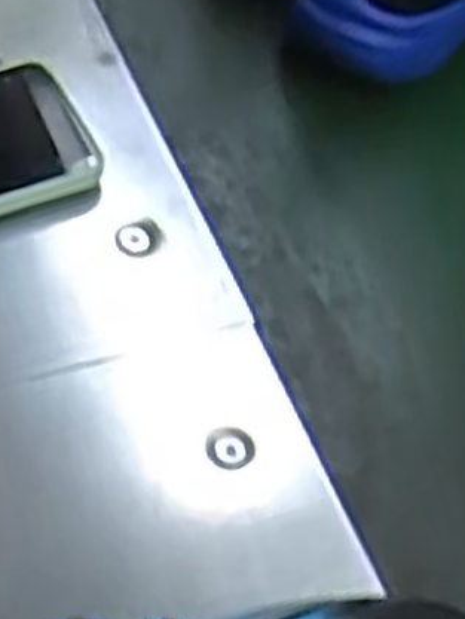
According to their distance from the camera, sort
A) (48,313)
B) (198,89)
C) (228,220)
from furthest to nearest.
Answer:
(198,89), (228,220), (48,313)

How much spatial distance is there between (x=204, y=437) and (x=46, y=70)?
0.202 meters

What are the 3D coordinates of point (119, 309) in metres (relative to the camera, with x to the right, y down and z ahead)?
(-0.046, 0.000, 0.479)

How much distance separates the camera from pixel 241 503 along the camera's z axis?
0.434 m

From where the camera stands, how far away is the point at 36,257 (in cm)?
48.8

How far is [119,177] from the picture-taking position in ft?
1.711

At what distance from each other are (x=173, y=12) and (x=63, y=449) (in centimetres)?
30.4

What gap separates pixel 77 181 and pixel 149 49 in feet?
0.456

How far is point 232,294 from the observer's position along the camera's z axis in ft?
1.616

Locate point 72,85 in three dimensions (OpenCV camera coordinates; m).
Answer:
(-0.074, -0.103, 0.548)

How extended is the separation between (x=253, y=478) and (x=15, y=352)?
10.7cm

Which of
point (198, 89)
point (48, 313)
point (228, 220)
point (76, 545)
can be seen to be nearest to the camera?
point (76, 545)

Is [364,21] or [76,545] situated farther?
[364,21]

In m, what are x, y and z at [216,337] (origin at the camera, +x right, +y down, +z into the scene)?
(-0.007, 0.012, 0.477)

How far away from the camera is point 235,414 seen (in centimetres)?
45.7

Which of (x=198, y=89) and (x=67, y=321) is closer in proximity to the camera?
(x=67, y=321)

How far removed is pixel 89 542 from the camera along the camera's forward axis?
16.55 inches

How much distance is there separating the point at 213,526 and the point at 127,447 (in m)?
0.046

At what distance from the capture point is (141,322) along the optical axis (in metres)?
0.476

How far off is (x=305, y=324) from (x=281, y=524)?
0.350ft

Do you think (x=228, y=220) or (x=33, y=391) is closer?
(x=33, y=391)

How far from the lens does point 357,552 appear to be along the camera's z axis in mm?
426

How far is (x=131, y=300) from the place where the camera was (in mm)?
484
